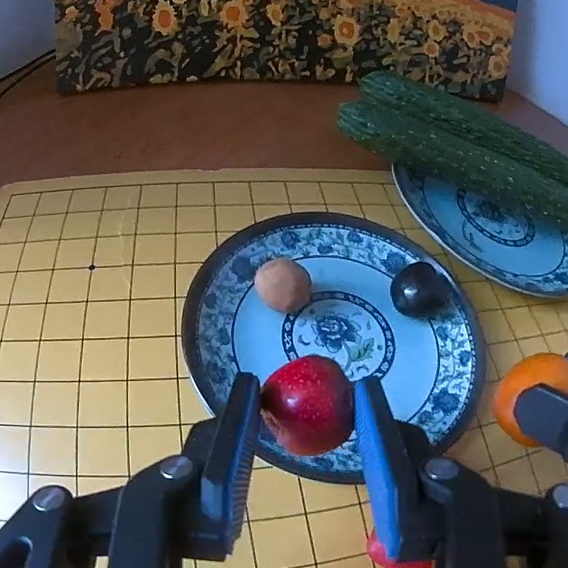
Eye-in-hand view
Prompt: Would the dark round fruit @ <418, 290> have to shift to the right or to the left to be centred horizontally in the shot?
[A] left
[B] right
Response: [A]

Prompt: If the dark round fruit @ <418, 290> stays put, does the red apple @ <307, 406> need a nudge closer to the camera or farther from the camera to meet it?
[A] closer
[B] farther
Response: [B]

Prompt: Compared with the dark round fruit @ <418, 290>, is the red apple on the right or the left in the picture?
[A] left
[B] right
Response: [A]

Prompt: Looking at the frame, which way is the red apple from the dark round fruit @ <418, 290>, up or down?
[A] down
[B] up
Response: [A]

